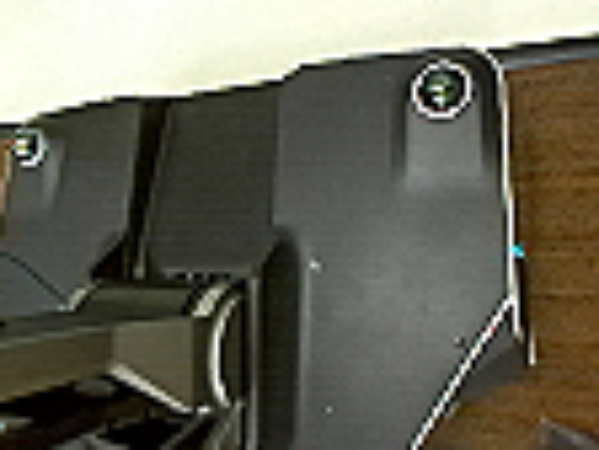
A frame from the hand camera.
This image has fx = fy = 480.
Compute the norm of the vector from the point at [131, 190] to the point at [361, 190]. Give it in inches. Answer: 11.3 in.
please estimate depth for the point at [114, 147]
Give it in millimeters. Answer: 611 mm.
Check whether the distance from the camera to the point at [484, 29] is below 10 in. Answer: Nope.
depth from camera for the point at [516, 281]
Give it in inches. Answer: 16.3 in.
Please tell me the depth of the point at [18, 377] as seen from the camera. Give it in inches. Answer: 11.1 in.
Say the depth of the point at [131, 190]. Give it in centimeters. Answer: 59.0 cm.
